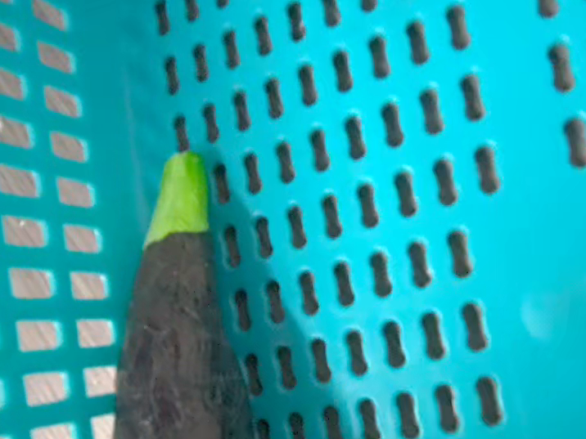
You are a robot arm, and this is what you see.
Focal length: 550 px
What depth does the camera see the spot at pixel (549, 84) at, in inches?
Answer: 5 inches
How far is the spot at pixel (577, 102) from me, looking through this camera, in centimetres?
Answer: 11 centimetres
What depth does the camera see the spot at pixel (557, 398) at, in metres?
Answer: 0.10 metres
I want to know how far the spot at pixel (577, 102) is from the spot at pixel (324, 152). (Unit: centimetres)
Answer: 6 centimetres
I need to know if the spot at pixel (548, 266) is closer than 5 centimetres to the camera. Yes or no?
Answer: no
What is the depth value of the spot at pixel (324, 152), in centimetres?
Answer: 14 centimetres
